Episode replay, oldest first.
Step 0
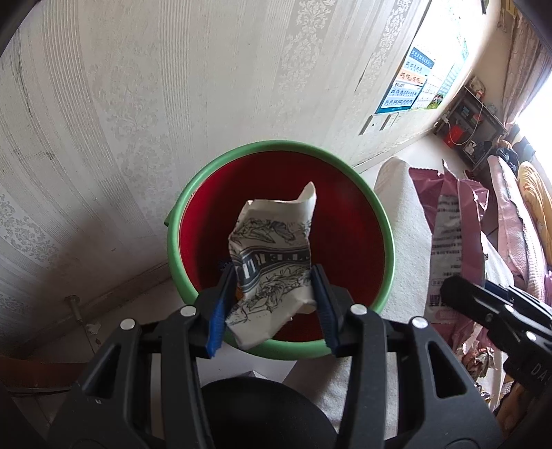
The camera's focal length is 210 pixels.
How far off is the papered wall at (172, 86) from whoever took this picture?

0.20 m.

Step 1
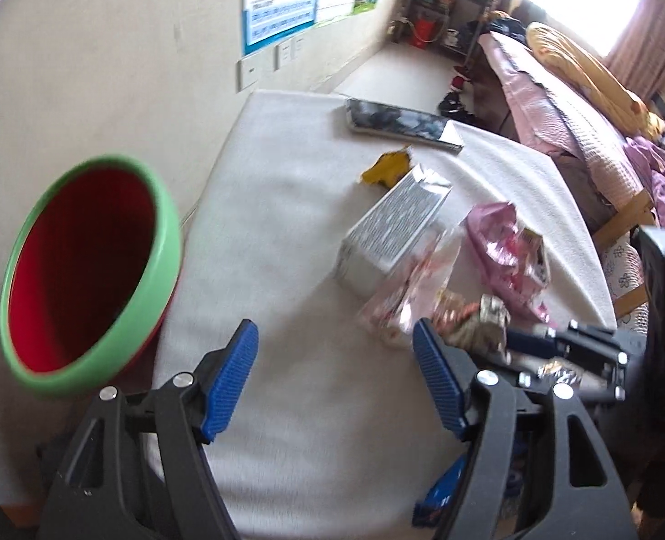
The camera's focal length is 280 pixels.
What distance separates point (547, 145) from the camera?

0.44 m.

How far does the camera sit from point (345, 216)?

0.25 m.

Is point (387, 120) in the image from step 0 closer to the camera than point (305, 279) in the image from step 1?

Nope.

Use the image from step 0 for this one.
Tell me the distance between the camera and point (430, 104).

0.94 m.

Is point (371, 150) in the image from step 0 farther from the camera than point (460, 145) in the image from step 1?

Yep.

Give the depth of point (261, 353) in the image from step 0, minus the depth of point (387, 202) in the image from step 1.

-0.07 m.

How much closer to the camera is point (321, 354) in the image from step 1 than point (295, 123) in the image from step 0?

0.22 m.

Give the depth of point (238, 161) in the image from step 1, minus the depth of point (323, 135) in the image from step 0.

-0.26 m.

